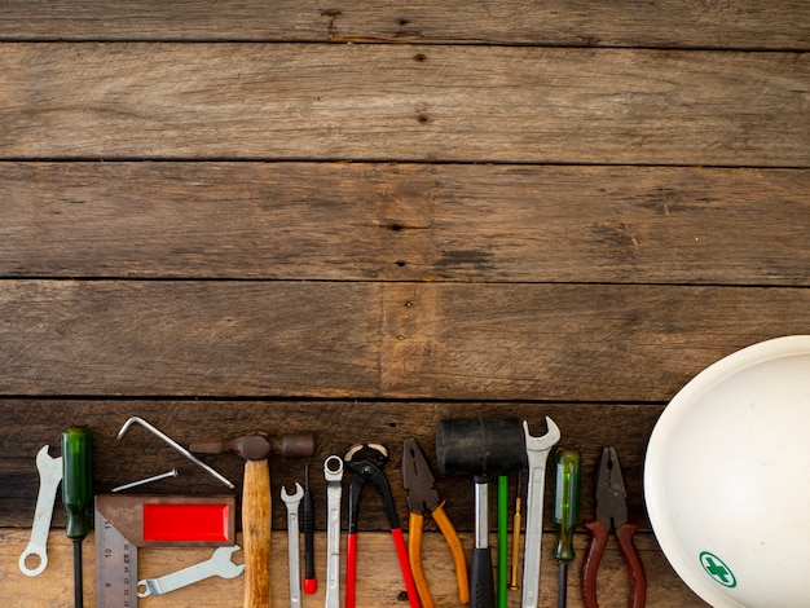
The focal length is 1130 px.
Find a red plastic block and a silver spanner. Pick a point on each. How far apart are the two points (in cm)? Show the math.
Red plastic block: pixel (185, 523), depth ≈ 103.1 cm
Silver spanner: pixel (43, 511), depth ≈ 103.1 cm
Offset across the image ≈ 13.0 cm
Depth offset = 103.1 - 103.1 = 0.0 cm
Straight-line distance = √(offset across the image² + depth offset²) = √(13.0² + 0.0²) = 13.0 cm
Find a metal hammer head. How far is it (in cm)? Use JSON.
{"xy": [260, 446], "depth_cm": 100.7}
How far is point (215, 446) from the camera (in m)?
1.017
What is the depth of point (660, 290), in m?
1.048
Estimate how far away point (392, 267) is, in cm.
104.6
